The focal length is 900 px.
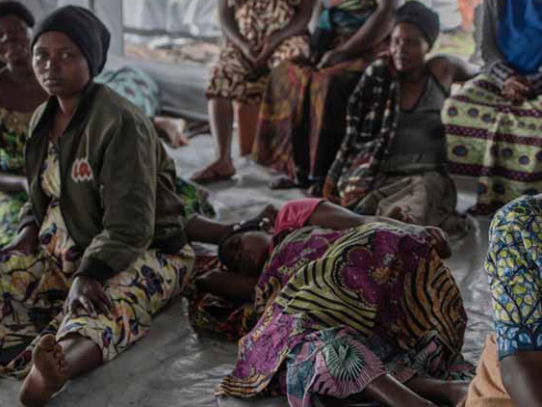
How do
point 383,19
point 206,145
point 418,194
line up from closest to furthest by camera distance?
1. point 418,194
2. point 383,19
3. point 206,145

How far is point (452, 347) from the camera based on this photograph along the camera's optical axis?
239 centimetres

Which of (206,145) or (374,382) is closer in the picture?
(374,382)

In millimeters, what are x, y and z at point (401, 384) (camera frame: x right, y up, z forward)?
(310, -428, 2121)

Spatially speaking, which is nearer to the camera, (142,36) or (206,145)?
(206,145)

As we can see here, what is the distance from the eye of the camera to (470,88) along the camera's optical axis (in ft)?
13.5

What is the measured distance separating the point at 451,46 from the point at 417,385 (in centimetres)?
340

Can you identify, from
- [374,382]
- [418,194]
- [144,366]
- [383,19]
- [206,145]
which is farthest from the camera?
[206,145]

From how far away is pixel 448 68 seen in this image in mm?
4120

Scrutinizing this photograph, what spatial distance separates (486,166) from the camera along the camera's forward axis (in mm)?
3969

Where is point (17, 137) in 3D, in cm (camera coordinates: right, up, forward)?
(-97, 26, 358)

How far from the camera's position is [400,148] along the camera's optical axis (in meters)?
4.07

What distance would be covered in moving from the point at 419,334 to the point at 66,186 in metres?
1.21

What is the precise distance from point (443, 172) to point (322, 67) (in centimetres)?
102

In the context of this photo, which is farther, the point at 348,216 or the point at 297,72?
the point at 297,72

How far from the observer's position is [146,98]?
20.0 feet

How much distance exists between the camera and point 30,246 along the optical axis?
3.05m

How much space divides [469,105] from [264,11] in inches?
59.9

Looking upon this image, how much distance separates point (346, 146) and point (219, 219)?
69cm

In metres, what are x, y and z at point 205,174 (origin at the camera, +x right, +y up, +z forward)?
(-0.34, 0.15, 4.74)

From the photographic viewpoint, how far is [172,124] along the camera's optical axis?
18.2 ft

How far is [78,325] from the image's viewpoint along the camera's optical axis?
2.60 meters

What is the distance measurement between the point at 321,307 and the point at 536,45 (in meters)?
2.30
